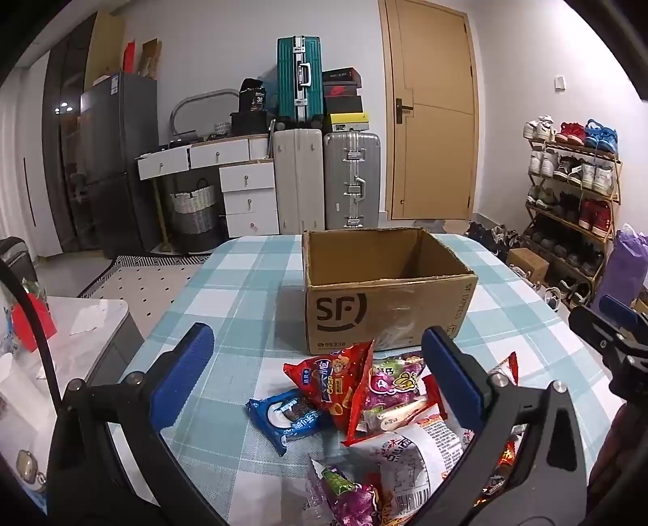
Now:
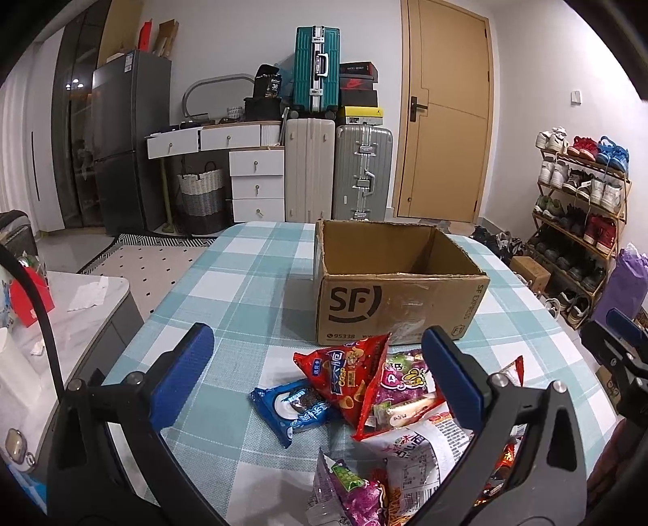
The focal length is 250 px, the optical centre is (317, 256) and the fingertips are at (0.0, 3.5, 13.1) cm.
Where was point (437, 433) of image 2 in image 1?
[425, 435]
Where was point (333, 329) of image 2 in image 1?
[323, 339]
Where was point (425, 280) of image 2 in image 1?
[410, 284]
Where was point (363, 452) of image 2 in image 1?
[355, 457]
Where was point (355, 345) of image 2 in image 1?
[341, 353]
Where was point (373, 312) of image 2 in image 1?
[360, 320]
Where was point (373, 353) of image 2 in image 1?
[358, 360]
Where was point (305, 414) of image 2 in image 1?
[297, 423]
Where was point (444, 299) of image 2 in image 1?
[432, 301]
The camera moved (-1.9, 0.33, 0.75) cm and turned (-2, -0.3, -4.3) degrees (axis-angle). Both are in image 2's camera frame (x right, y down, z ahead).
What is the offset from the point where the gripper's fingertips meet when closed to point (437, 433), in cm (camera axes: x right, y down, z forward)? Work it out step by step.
Same point in image 1: (425, 435)
Lens distortion: too large to triangulate
Depth ≈ 14.0 cm
Right of the camera ≈ 9.3 cm
Down from the camera ≈ 13.7 cm
Offset = (right, down, depth) − fingertips = (9.3, 13.7, 14.0) − (0.0, 3.5, 13.1) = (9.3, 10.2, 0.9) cm
Would closing now pinch that exact spot? no
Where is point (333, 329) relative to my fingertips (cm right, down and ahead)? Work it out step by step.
Same point in image 1: (323, 339)
Lens distortion: small
With the camera's turn undone = (323, 339) rotated by (2, 0.3, 4.3) degrees = (318, 330)
Shift in x = 318 − 333 = -15 px
Pixels from centre = 318 − 317 = 1 px
Depth = (focal length × move right − pixels from centre × move ahead) ÷ shift = (250 × (-1.9) − 1 × 0.75) ÷ (-15) = (-475 − 0.75) ÷ (-15) = -475.75 ÷ (-15) = 31.7 cm
Right of the camera ≈ 2.0 cm
Down from the camera ≈ 9.7 cm
Offset = (right, down, depth) − fingertips = (2.0, 9.7, 31.7) − (0.0, 3.5, 13.1) = (2.0, 6.2, 18.6) cm
Would closing now pinch that exact spot? no
